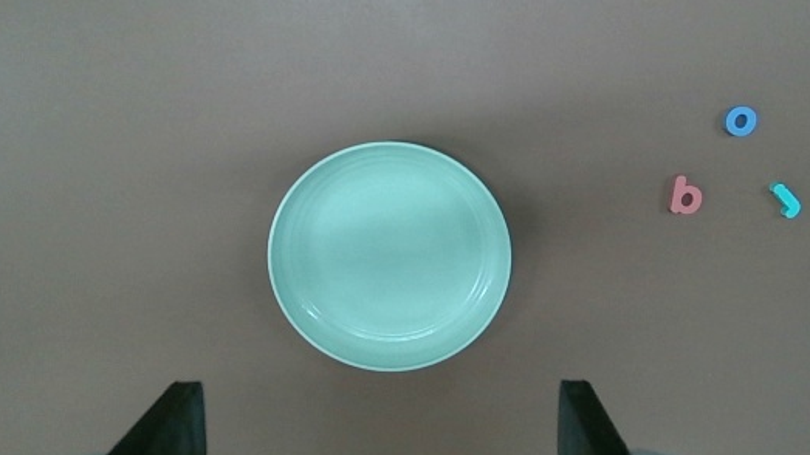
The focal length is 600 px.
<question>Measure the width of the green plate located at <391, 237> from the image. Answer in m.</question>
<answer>That'd be about 0.197 m.</answer>
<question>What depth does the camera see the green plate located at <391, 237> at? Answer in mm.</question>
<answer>It's 506 mm away.</answer>
